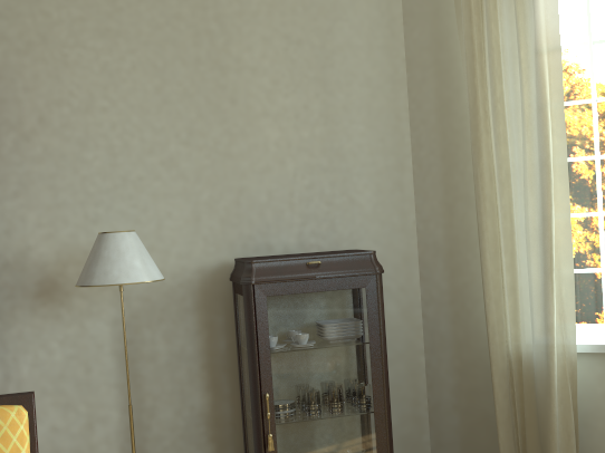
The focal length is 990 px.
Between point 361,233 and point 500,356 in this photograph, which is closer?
point 500,356

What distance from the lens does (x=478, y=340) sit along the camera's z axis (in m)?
5.01

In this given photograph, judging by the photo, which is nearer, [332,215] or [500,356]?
[500,356]

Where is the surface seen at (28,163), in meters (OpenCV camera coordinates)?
(-1.28, -0.29, 4.81)

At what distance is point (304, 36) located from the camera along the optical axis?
5073 millimetres

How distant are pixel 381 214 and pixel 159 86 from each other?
128cm

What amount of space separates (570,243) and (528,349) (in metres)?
0.56

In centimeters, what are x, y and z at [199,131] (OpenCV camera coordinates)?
(-50, -47, 497)

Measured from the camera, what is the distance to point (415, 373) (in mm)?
5178

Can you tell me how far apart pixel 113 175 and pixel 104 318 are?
69 cm

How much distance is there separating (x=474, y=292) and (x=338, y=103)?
3.93 ft

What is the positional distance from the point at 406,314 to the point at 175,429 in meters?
1.31

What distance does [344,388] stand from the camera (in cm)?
454

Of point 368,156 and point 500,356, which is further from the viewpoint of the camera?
point 368,156

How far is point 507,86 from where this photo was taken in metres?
4.71

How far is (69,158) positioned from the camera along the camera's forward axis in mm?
4852

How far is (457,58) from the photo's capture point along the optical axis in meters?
5.01

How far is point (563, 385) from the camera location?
4.57m

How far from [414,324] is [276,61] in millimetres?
1528

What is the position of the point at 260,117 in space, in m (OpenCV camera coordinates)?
(-0.21, -0.54, 5.03)

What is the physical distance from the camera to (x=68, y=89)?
485cm
